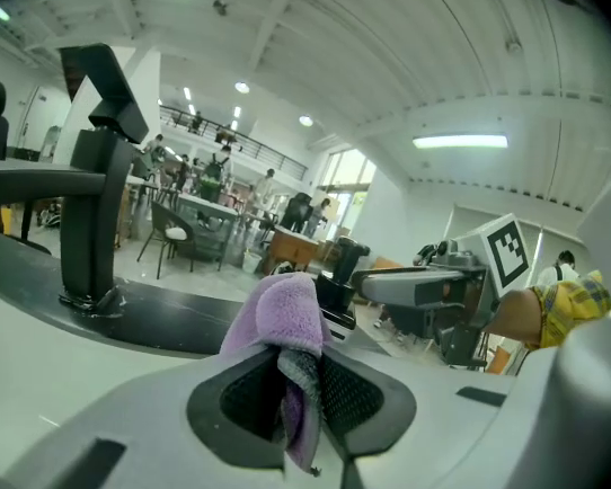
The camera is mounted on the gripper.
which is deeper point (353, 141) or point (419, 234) Seen from the camera, of point (353, 141) and point (419, 234) the further one is point (419, 234).
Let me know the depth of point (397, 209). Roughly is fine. Point (397, 209) has a depth from the camera of 3.9 m.
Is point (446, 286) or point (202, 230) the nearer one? Between point (446, 286) and point (202, 230), the one more in the foreground is point (446, 286).
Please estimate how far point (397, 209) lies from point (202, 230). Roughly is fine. In the real scene, point (397, 209) and point (202, 230) are separated by 4.1 m, point to point.
